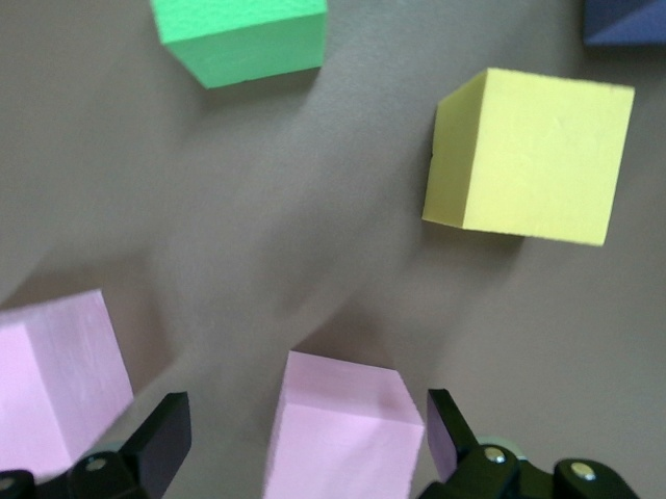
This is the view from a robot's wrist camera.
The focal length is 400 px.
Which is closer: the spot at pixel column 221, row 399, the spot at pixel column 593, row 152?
the spot at pixel column 593, row 152

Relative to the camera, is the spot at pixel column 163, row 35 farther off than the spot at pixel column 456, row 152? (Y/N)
N

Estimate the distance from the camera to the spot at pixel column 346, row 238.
215 mm

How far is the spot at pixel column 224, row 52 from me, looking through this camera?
159 mm

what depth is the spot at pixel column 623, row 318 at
232 mm

